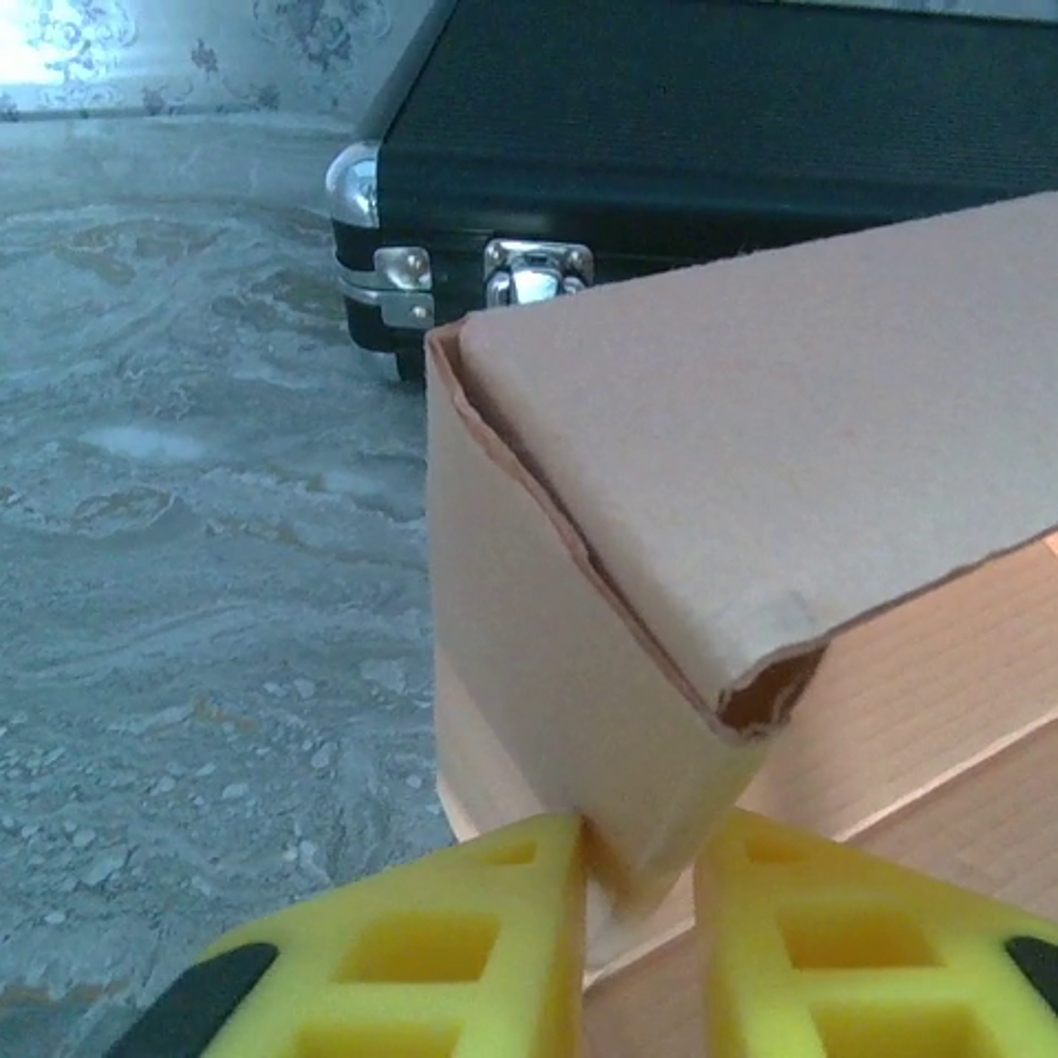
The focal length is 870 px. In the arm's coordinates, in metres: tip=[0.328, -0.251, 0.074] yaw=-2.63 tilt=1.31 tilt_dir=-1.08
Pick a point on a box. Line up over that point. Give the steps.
Box: pixel (889, 486)
Where the gripper would land: (635, 855)
Gap right in the picture ≈ 0.014 m
Gap up in the picture ≈ 0.003 m
Picture right, in the arm's axes = (cos(yaw), sin(yaw)) = (cos(-2.63), sin(-2.63)) = (-0.872, -0.490)
Picture up, in the arm's axes = (-sin(yaw), cos(yaw)) = (0.490, -0.872)
Move = gap right × picture right + gap up × picture up = 0.014 × (-0.872, -0.490) + 0.003 × (0.490, -0.872) = (-0.011, -0.009) m
New position = tip + move = (0.328, -0.251) + (-0.011, -0.009) = (0.317, -0.260) m
Distance to move = √((-0.011)² + (-0.009)²) = 0.014 m
Already lined up (within 0.02 m)? 0.014 < 0.02, so yes
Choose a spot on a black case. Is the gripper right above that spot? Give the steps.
Black case: pixel (552, 144)
Where the gripper would land: (635, 855)
Gap right in the picture ≈ -0.023 m
Gap up in the picture ≈ 0.183 m
Picture right, in the arm's axes = (cos(yaw), sin(yaw)) = (cos(-2.63), sin(-2.63)) = (-0.872, -0.490)
Picture up, in the arm's axes = (-sin(yaw), cos(yaw)) = (0.490, -0.872)
Move = gap right × picture right + gap up × picture up = -0.023 × (-0.872, -0.490) + 0.183 × (0.490, -0.872) = (0.110, -0.148) m
New position = tip + move = (0.328, -0.251) + (0.110, -0.148) = (0.438, -0.399) m
Distance to move = √(0.110² + (-0.148)²) = 0.184 m
Lined up (within 0.02 m)? 0.184 ≥ 0.02, so no
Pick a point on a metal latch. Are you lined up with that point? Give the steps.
Metal latch: pixel (527, 274)
Where the gripper would land: (635, 855)
Gap right in the picture ≈ -0.025 m
Gap up in the picture ≈ 0.151 m
Picture right, in the arm's axes = (cos(yaw), sin(yaw)) = (cos(-2.63), sin(-2.63)) = (-0.872, -0.490)
Picture up, in the arm's axes = (-sin(yaw), cos(yaw)) = (0.490, -0.872)
Move = gap right × picture right + gap up × picture up = -0.025 × (-0.872, -0.490) + 0.151 × (0.490, -0.872) = (0.096, -0.119) m
New position = tip + move = (0.328, -0.251) + (0.096, -0.119) = (0.424, -0.370) m
Distance to move = √(0.096² + (-0.119)²) = 0.153 m
Lined up (within 0.02 m)? 0.153 ≥ 0.02, so no
